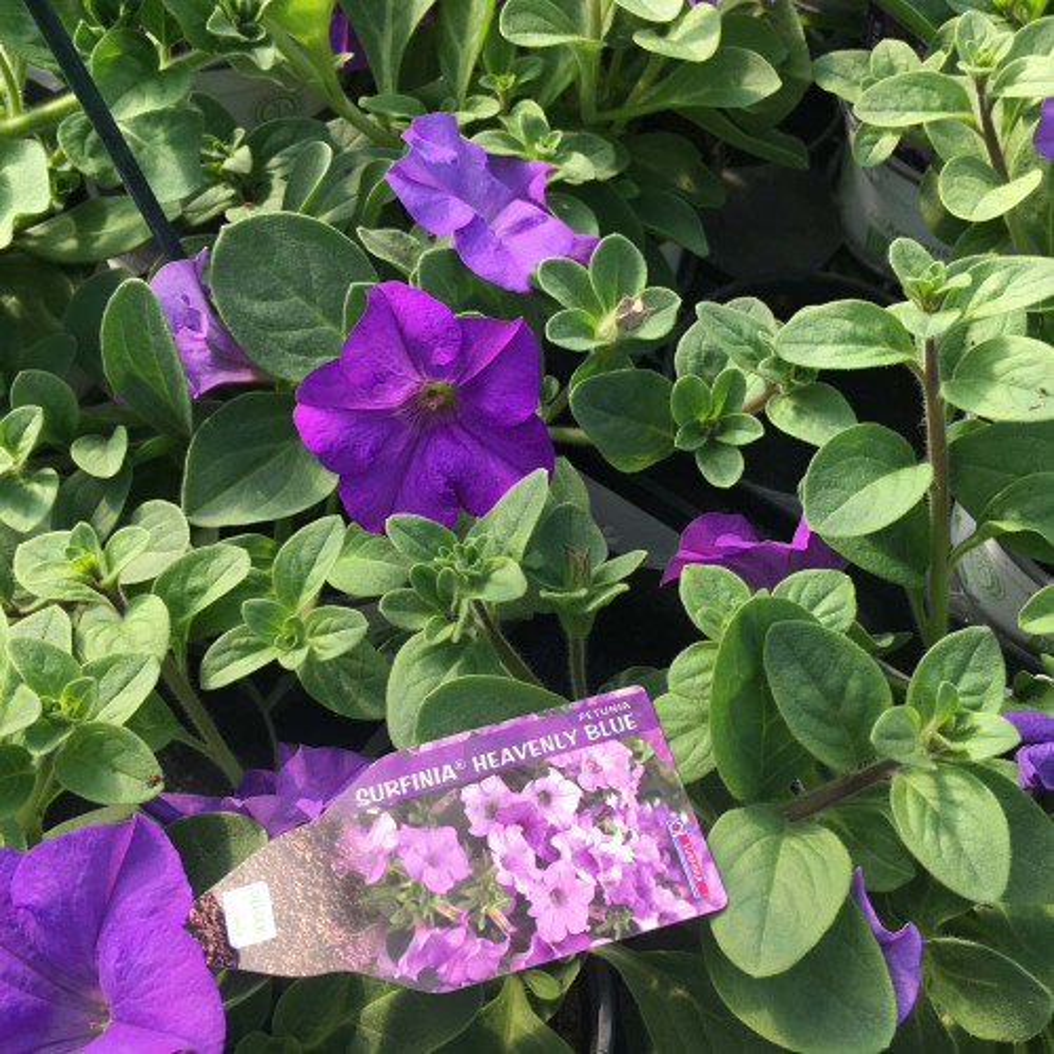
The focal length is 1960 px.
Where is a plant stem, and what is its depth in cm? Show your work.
Position in the image: (937, 498)
Endpoints: (932, 340), (939, 639)
Size in pixels = √((939 - 932)² + (639 - 340)²) = 299 px
Physical size ≈ 8.0 cm
Distance = focal length × physical size / size in pixels = 1960 × 8.0 / 299 = 52.4 cm
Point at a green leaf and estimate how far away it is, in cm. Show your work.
Position in the image: (751, 707)
Endpoints: (751, 799), (753, 599)
Size in pixels = √((753 - 751)² + (799 - 599)²) = 200 px
Physical size ≈ 4.6 cm
Distance = focal length × physical size / size in pixels = 1960 × 4.6 / 200 = 45.1 cm
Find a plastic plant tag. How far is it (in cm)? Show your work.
Position in the image: (475, 856)
Endpoints: (197, 932), (686, 797)
Size in pixels = √((686 - 197)² + (932 - 797)²) = 507 px
Physical size ≈ 11.1 cm
Distance = focal length × physical size / size in pixels = 1960 × 11.1 / 507 = 42.9 cm
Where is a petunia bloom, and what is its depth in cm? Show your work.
Position in the image: (424, 410)
Endpoints: (296, 424), (536, 397)
Size in pixels = √((536 - 296)² + (424 - 397)²) = 242 px
Physical size ≈ 6.6 cm
Distance = focal length × physical size / size in pixels = 1960 × 6.6 / 242 = 53.5 cm
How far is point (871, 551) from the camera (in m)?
0.52
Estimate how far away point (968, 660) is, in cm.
44.6
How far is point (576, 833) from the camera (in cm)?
42.8
